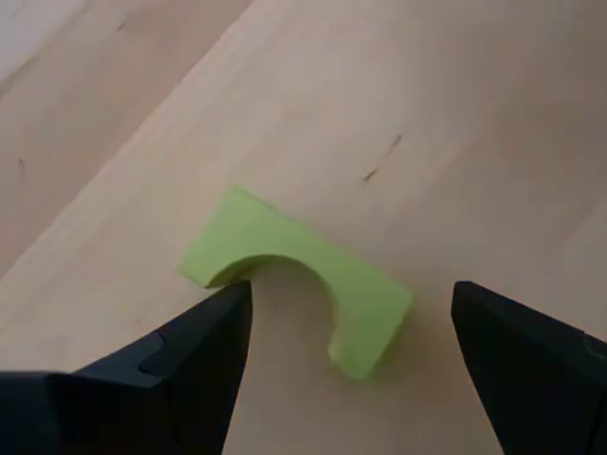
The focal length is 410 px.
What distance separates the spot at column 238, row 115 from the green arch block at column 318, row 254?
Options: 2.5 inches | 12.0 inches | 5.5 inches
2.5 inches
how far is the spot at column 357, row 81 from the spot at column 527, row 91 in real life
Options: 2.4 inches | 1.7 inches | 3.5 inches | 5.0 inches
2.4 inches
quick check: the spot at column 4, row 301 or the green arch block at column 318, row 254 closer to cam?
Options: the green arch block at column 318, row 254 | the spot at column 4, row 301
the green arch block at column 318, row 254
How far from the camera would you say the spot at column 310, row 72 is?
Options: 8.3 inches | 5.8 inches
5.8 inches
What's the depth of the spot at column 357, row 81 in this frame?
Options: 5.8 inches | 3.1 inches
5.8 inches
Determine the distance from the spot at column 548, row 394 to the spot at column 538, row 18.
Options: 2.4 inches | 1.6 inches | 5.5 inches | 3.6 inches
5.5 inches
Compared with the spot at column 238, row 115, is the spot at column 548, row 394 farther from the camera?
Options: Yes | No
No
